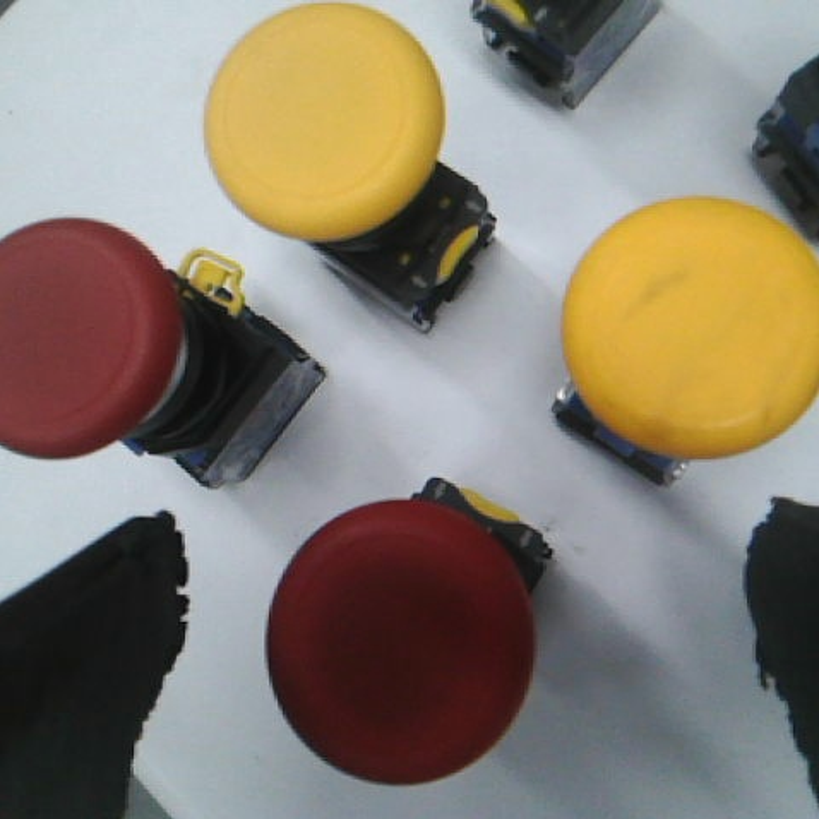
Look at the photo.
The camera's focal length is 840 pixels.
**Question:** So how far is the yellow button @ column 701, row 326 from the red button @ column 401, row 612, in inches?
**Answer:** Looks like 2.3in.

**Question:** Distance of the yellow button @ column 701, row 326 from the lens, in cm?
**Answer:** Its depth is about 11.8cm.

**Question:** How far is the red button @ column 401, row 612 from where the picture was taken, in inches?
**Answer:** I'd estimate 4.6in.

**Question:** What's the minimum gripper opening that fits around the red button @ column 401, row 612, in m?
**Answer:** Close to 0.038m.

